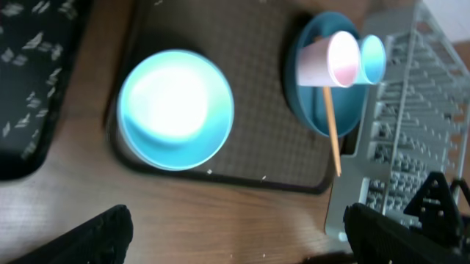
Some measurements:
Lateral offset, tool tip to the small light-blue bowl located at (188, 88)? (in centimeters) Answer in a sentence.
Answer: The side offset from the fingertips to the small light-blue bowl located at (188, 88) works out to 5.7 cm to the left.
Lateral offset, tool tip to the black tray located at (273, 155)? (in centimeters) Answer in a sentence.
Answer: The side offset from the fingertips to the black tray located at (273, 155) works out to 5.9 cm to the right.
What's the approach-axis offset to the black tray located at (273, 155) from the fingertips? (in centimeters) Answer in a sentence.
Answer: In the pointing direction, the distance still to close between the jaws and the black tray located at (273, 155) is 25.8 cm.
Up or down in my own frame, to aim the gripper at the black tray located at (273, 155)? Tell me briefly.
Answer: It's down in the gripper's frame.
